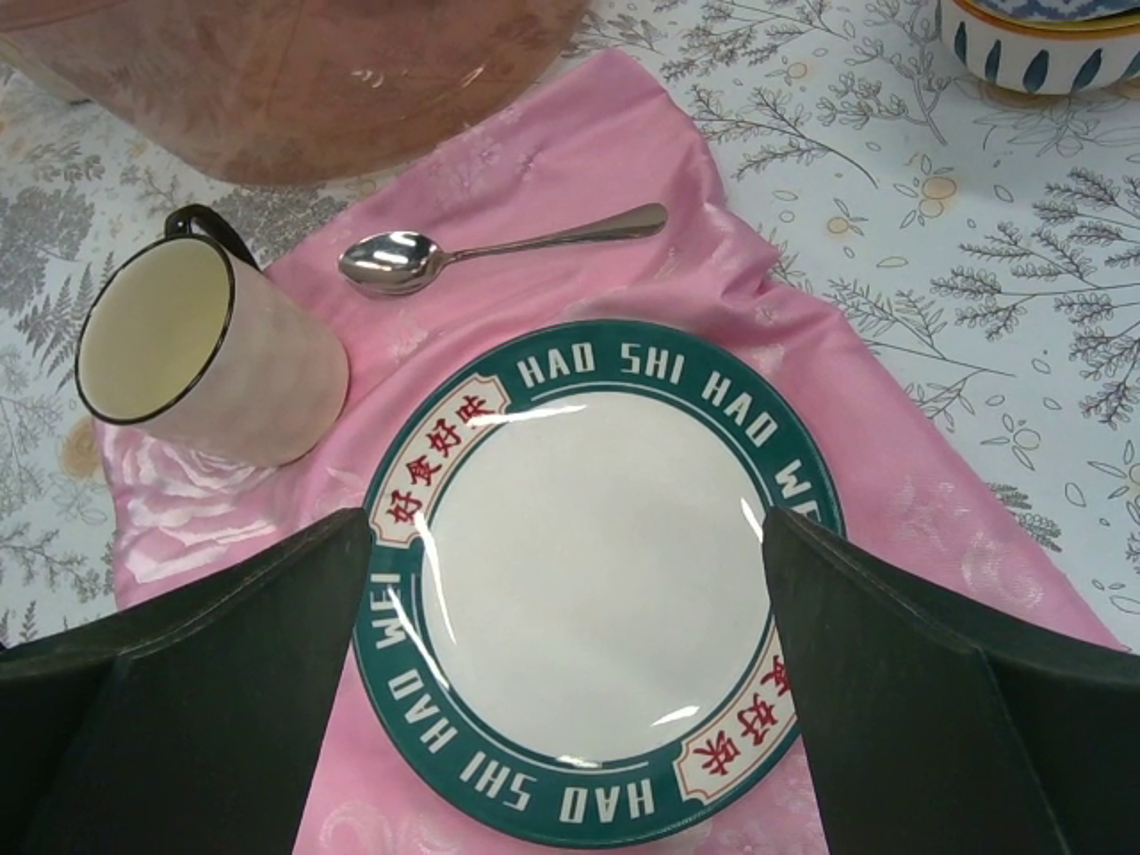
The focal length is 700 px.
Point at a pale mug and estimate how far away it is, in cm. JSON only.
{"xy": [180, 339], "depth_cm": 31.6}
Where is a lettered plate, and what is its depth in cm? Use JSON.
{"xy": [567, 645], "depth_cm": 27.4}
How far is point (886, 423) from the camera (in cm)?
25.5
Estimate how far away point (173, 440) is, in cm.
30.2
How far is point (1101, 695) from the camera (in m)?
0.054
